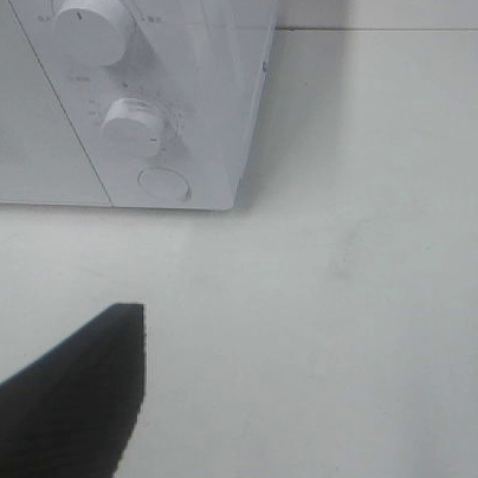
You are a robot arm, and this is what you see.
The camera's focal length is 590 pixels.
- How far ahead of the fingertips, in the direction they point, is the microwave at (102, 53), in centimetres? No need to be exact.
- 22 centimeters
- To point the jaws dead-on at the microwave, how much should they move horizontally and vertically in the gripper's own frame, in centimetres? No need to be exact.
- Left 11 centimeters / up 3 centimeters
